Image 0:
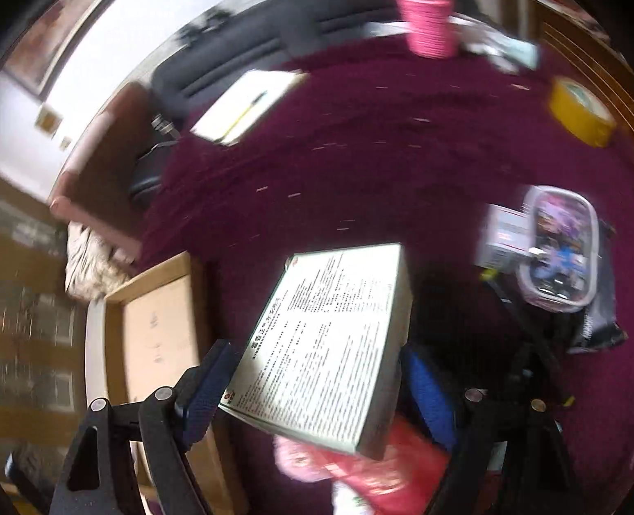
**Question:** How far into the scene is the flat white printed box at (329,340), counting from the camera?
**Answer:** 10.3 cm.

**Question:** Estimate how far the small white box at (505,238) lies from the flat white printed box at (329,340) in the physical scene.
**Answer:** 13.8 cm.

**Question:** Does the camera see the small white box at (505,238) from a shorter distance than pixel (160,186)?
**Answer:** Yes.

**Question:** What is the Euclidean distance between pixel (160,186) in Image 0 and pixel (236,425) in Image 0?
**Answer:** 42.5 cm.

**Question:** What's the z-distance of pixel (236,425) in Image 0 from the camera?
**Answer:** 20.2 cm.

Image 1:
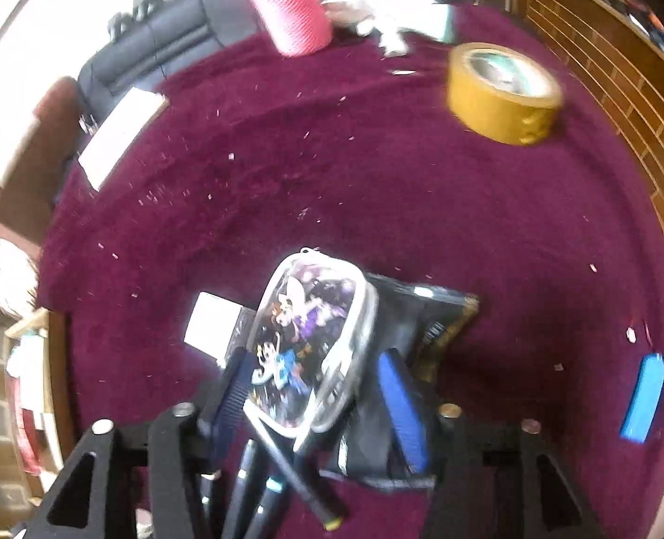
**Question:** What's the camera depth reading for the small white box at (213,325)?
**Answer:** 16.1 cm.

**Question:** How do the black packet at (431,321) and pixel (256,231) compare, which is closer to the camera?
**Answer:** The black packet at (431,321).

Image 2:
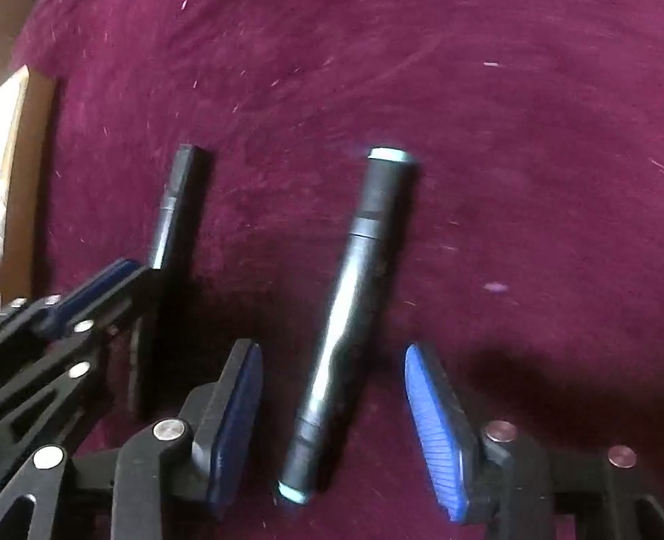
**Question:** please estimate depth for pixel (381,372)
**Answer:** 16.2 cm.

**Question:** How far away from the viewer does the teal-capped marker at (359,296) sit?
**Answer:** 15.6 cm.

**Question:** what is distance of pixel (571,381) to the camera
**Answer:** 13.2 cm.

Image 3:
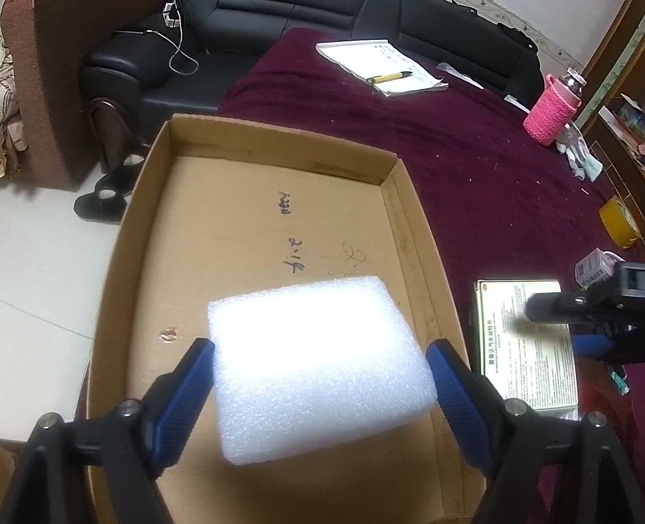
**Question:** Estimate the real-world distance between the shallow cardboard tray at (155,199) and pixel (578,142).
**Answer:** 79.5 cm.

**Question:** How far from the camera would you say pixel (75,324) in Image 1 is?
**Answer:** 26.1 cm.

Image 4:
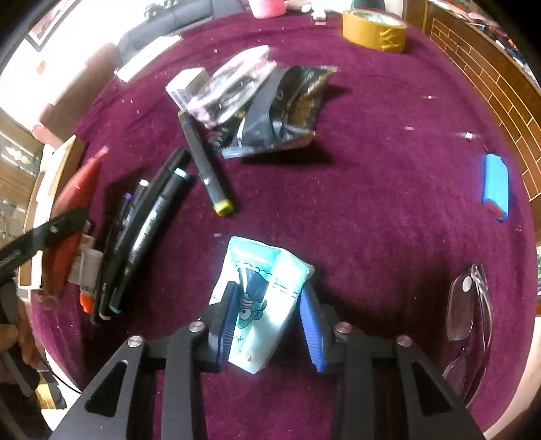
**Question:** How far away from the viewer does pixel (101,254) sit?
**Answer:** 16.8 cm.

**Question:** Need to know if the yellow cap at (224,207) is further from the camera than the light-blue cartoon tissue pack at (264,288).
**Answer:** Yes.

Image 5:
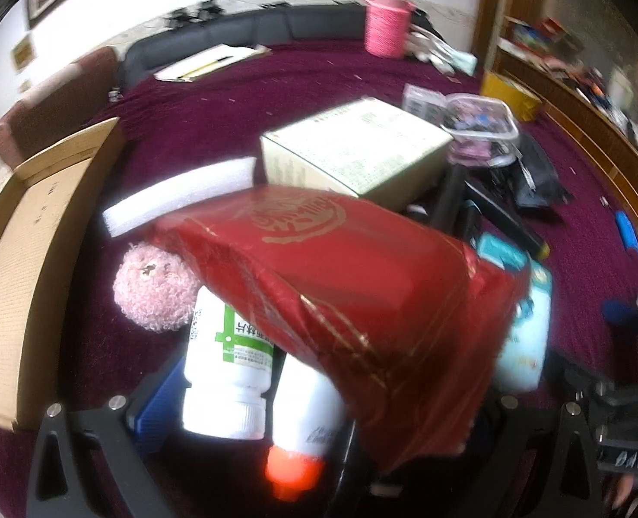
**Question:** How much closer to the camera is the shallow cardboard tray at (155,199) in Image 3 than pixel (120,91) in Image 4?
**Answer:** 11.1 cm.

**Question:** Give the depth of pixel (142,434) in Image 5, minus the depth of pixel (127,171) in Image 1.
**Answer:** -26.9 cm.

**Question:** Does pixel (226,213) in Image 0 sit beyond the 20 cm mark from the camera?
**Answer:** Yes.

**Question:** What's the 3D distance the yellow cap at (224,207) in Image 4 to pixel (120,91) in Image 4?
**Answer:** 49.4 cm.

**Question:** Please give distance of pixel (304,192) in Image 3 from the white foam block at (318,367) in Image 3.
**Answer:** 18.2 cm.

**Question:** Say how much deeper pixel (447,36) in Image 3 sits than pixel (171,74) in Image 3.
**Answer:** 17.8 cm.

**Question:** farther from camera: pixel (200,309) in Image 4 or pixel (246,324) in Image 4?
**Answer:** Pixel (200,309) in Image 4.

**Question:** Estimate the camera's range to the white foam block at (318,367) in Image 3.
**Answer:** 10.5 cm.

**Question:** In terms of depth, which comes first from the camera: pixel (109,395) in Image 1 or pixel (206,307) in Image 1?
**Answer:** Pixel (206,307) in Image 1.

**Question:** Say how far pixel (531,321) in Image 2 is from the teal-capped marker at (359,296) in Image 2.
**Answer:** 6.6 cm.

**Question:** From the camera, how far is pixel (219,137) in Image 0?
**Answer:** 37.8 cm.

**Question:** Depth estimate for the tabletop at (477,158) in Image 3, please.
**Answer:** 38.7 cm.

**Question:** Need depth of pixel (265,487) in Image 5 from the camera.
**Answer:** 7.8 cm.

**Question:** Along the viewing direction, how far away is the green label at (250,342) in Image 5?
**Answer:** 8.6 cm.

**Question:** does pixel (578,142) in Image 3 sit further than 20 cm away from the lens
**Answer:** Yes.

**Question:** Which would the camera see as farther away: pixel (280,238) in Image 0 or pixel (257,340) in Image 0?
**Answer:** Pixel (280,238) in Image 0.

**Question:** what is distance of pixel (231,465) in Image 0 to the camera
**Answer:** 18.1 cm.

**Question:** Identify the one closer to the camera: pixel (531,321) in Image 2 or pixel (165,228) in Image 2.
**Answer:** Pixel (531,321) in Image 2.

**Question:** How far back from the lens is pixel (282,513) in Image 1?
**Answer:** 14.8 cm.

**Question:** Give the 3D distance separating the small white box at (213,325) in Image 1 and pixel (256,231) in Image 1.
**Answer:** 9.7 cm.

